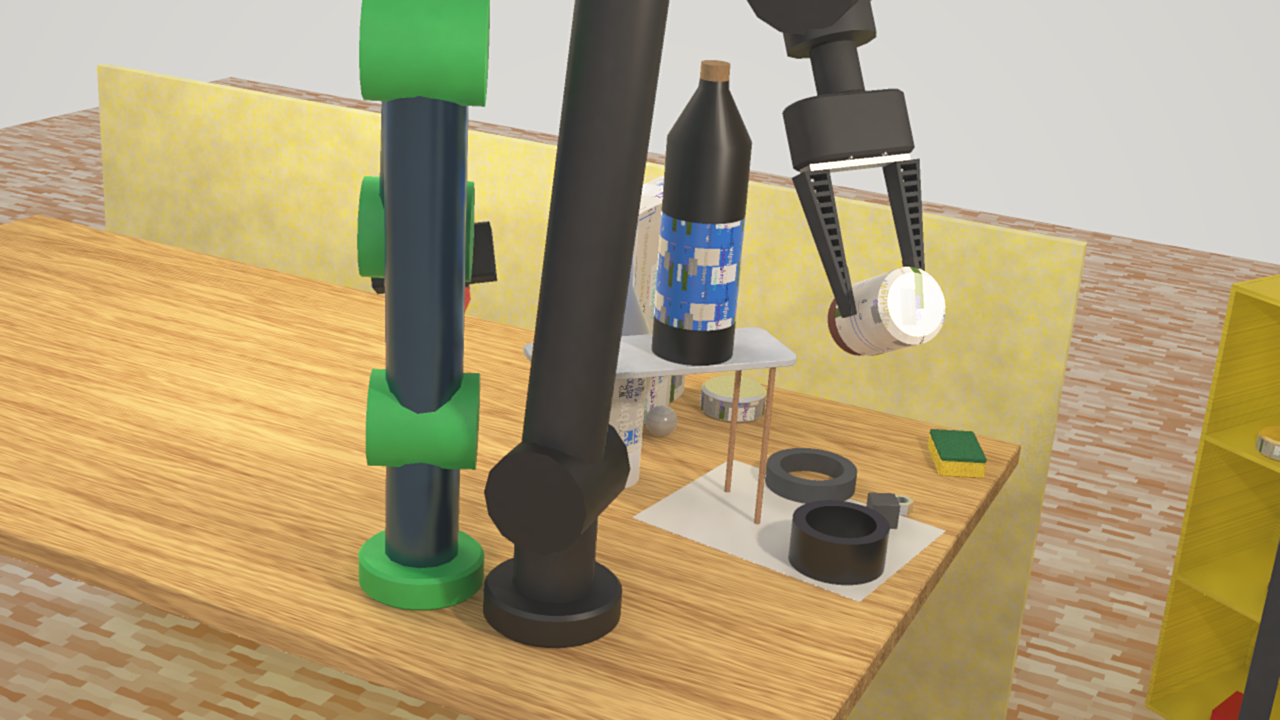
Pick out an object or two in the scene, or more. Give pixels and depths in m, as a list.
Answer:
- can (722,399): 2.056 m
- sponge (957,453): 1.958 m

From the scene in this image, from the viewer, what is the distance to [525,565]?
5.043ft

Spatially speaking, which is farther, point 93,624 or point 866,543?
point 93,624

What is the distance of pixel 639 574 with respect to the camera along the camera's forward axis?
5.498ft

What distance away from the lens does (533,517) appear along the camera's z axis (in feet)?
4.90

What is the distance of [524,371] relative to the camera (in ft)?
7.18

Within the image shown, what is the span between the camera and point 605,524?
1.78 metres

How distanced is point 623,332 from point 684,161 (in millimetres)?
250

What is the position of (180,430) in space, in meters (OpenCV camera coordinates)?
(-0.552, 0.085, 1.936)

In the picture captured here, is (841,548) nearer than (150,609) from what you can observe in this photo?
Yes

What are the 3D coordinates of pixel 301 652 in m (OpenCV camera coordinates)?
(-0.322, 0.278, 1.534)

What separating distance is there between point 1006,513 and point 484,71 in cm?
123.3

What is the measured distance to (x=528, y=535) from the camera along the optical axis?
150.1 cm

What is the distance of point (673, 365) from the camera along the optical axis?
1690 millimetres

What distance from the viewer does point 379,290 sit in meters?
1.68

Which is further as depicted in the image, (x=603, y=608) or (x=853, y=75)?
(x=603, y=608)

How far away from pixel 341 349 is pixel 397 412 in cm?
72.6

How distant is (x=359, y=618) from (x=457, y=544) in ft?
0.40
